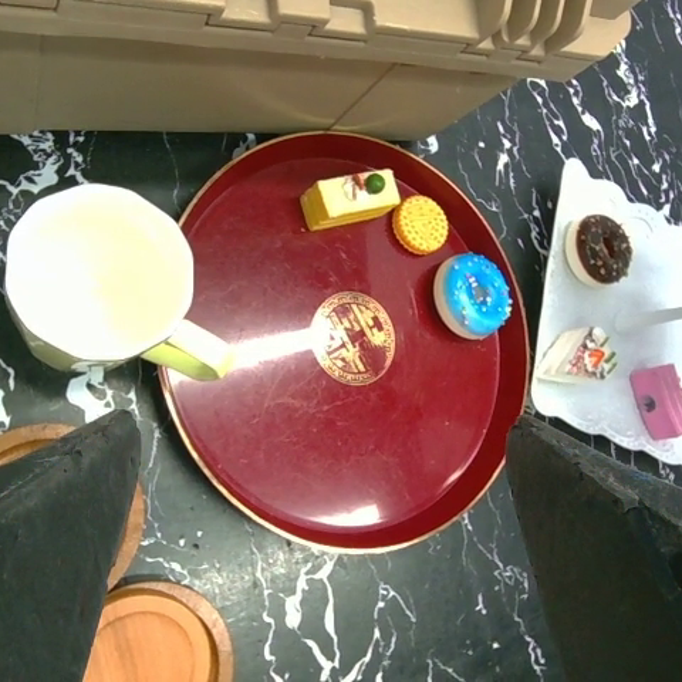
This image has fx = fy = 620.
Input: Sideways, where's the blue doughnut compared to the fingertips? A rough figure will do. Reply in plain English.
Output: Compared with the fingertips, the blue doughnut sits off to the side by 11cm right.
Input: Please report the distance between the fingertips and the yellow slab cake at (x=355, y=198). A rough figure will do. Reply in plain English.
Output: Measured at the fingertips, my distance to the yellow slab cake at (x=355, y=198) is 31cm.
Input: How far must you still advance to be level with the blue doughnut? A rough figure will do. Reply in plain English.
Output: The blue doughnut lies ahead of the gripper tips, along the gripper axis, by 26cm.
